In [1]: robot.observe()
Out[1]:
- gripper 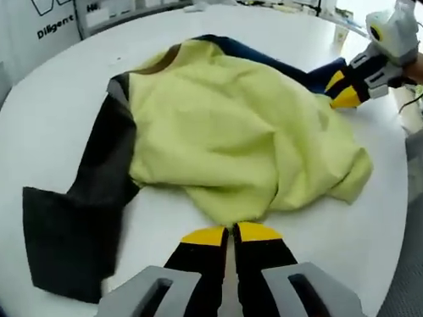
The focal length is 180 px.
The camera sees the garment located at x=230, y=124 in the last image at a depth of 158mm.
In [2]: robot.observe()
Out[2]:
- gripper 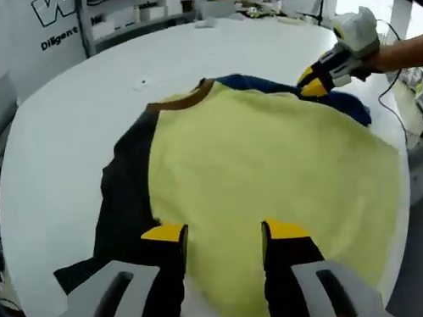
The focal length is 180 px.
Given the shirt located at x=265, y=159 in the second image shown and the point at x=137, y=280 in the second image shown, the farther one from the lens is the shirt located at x=265, y=159 in the second image shown.
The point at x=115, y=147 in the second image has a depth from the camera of 228mm.
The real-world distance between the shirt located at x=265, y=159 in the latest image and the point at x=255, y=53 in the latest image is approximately 424mm.
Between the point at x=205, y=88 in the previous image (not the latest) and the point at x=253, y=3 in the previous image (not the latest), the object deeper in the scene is the point at x=253, y=3 in the previous image (not the latest).
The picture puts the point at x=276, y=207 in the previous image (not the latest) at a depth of 133mm.
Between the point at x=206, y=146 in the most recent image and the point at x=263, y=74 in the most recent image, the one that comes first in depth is the point at x=206, y=146 in the most recent image.
